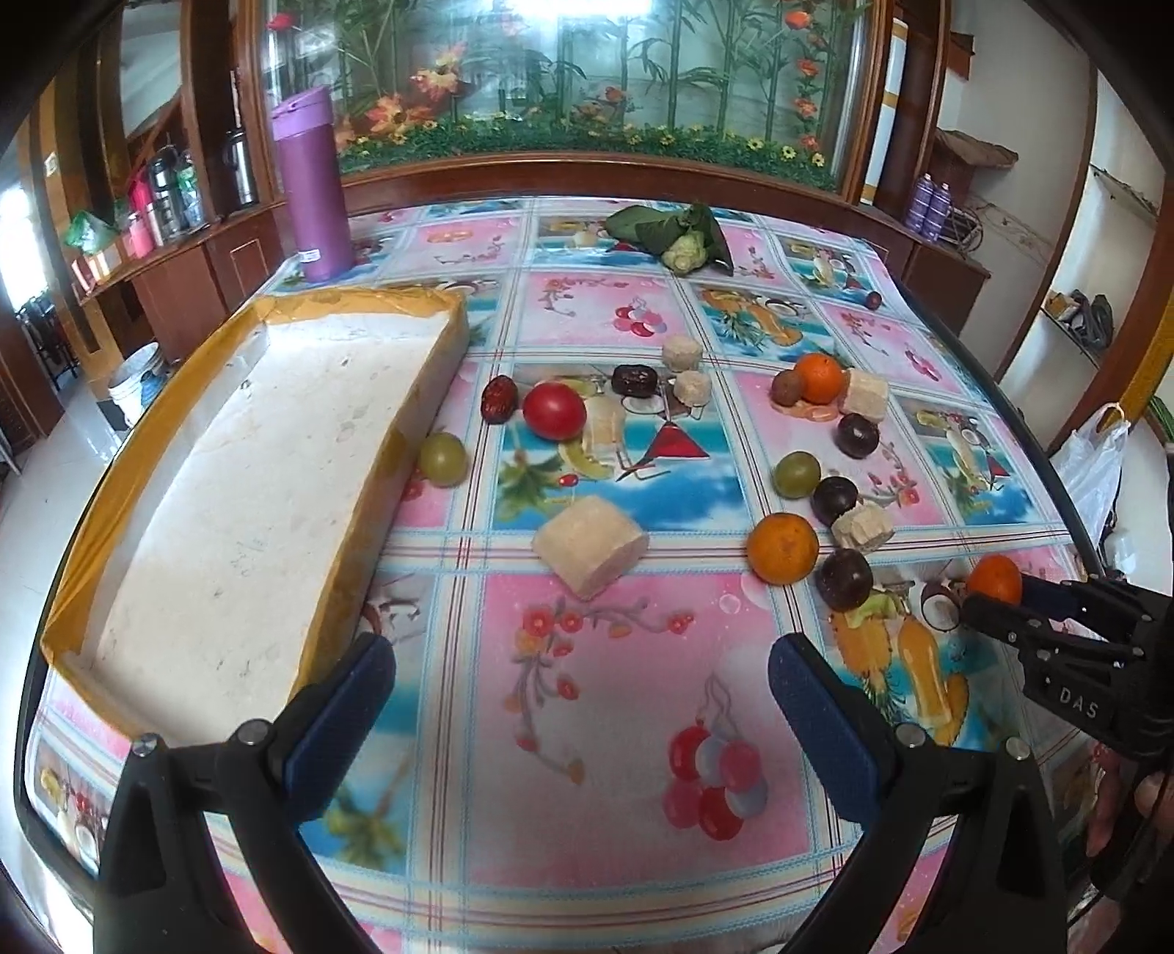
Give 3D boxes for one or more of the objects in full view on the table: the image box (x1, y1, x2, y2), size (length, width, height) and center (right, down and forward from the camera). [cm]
beige food chunk: [532, 496, 649, 601]; [3.5, 2.9, 3.1]; [0.1, 3.1, 17.3] cm
dark purple grape: [815, 549, 874, 612]; [2.4, 1.9, 2.1]; [11.3, 4.6, 17.3] cm
green grape: [418, 432, 468, 487]; [2.2, 2.0, 1.8]; [-6.8, -0.7, 20.9] cm
green grape: [773, 451, 821, 499]; [2.3, 1.9, 1.9]; [10.6, 0.1, 21.4] cm
red tomato: [522, 382, 587, 442]; [3.0, 2.2, 2.5]; [-1.6, -2.9, 22.8] cm

